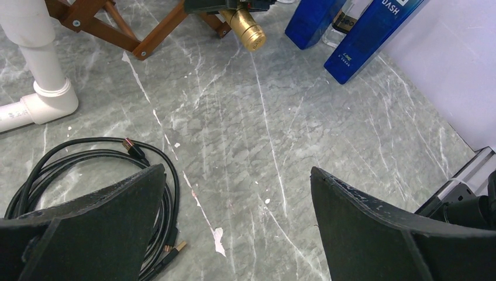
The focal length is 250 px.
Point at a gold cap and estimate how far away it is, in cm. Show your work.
Pixel: (250, 33)
Opposite edges: (235, 32), (253, 19)
Size in the image = √((253 - 235)² + (32 - 19)²) = 22 px
Real size ≈ 2.6 cm
Distance from the camera = focal length × real size / size in the image = 250 × 2.6 / 22 = 29.5 cm
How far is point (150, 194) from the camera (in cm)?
12.7
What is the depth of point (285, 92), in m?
0.453
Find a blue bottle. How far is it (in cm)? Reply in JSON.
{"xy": [386, 14], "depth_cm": 40.5}
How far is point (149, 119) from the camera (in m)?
0.343
